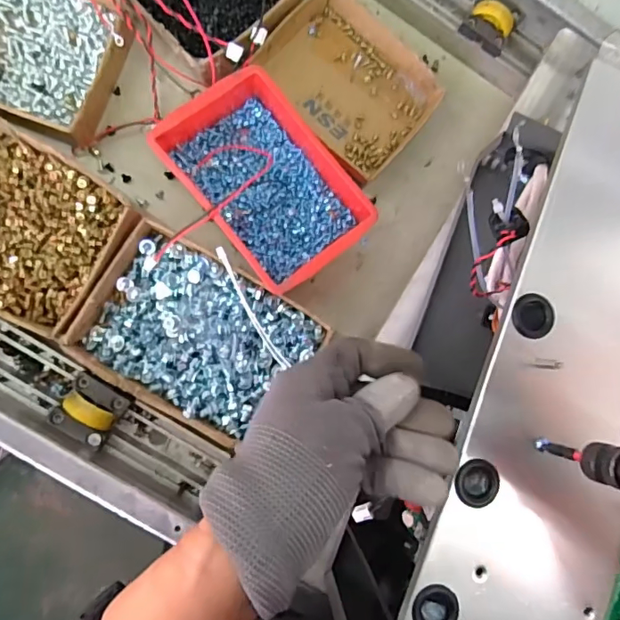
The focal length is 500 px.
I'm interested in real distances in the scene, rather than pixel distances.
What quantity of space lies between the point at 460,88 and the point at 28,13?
0.464 meters

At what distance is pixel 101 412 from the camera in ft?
1.482

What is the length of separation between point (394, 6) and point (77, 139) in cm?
37.0

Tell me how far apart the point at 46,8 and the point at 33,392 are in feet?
1.246

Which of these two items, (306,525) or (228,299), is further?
(228,299)

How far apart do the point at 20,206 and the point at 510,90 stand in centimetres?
52.7

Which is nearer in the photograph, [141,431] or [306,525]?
[306,525]

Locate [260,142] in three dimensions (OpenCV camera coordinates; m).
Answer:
(-0.052, -0.178, 0.528)

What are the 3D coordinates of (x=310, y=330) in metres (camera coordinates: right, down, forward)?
(0.001, 0.020, 0.494)

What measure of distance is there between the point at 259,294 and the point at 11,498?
0.999 meters

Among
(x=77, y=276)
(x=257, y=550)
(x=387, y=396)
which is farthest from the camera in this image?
(x=77, y=276)

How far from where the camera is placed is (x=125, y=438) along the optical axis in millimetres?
490

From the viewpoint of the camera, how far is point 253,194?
0.517 m

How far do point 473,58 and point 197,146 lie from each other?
0.326 metres

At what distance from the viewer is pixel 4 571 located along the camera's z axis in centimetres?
115.4

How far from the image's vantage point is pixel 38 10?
0.507 meters

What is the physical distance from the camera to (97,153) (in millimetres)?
515

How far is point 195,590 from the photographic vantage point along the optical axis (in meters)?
0.200

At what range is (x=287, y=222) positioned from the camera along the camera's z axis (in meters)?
0.518

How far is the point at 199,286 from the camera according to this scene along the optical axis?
49.3 centimetres

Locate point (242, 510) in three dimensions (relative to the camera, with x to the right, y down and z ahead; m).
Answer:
(-0.027, 0.081, 0.205)

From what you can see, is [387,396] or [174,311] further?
[174,311]

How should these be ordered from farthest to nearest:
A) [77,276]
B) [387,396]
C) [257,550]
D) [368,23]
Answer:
[368,23], [77,276], [387,396], [257,550]
